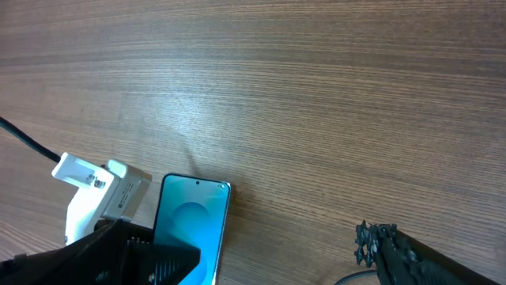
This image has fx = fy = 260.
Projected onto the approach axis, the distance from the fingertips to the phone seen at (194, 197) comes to 135mm.
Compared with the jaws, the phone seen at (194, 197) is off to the left.
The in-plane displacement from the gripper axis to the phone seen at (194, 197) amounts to 56mm left and 84mm down.
